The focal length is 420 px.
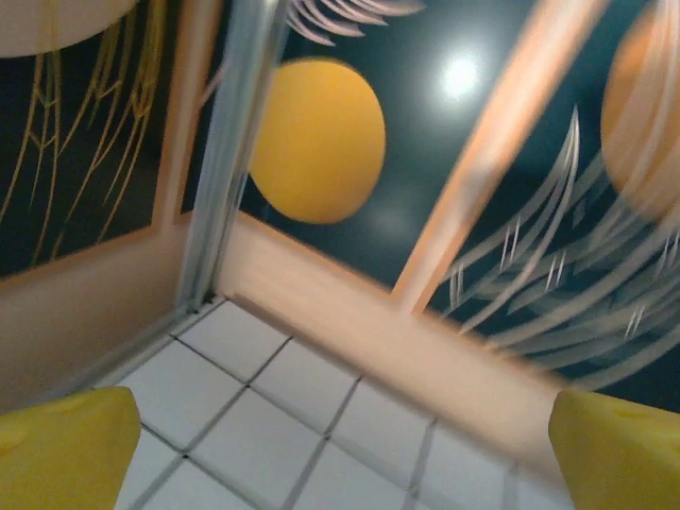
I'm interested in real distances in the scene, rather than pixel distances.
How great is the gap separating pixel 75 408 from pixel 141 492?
311 millimetres

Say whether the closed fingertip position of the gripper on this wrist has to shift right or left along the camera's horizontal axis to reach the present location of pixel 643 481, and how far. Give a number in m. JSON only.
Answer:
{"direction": "right", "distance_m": 0.048}

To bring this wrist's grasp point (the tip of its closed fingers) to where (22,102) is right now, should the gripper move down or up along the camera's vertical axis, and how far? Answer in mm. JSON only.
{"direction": "up", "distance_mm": 135}

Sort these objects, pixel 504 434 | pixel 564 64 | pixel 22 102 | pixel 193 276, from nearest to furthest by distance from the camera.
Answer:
pixel 22 102, pixel 564 64, pixel 504 434, pixel 193 276

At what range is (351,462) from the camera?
414 millimetres

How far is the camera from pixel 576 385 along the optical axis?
17.43 inches

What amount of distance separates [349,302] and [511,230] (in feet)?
0.667

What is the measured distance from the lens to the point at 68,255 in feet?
1.183

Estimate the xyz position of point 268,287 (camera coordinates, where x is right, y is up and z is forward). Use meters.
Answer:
(-0.091, -0.039, 0.550)

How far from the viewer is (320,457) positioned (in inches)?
16.07

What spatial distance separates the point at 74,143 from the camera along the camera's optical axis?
12.49 inches

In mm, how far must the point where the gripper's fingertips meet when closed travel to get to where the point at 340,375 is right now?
430

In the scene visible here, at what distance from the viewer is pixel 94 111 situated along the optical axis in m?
0.319

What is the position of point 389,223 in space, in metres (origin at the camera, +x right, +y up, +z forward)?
(0.056, 0.037, 0.459)

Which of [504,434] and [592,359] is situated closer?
[592,359]

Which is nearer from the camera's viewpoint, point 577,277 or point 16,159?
point 16,159

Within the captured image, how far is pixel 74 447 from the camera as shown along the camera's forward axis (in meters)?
0.074

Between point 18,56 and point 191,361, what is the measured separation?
306 millimetres

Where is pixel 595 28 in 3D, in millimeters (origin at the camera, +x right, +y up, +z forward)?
(207, 185, 335)

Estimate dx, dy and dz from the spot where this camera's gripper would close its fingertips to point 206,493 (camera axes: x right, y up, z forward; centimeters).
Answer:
(-11.0, -16.0, 24.9)

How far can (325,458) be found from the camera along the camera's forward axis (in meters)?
0.409

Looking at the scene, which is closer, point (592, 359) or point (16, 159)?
point (16, 159)

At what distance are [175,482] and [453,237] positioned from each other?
34.0 cm

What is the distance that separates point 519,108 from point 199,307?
0.422m

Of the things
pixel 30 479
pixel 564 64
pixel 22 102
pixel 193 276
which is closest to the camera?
pixel 30 479

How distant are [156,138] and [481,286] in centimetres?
35.6

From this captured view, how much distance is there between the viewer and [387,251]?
471 millimetres
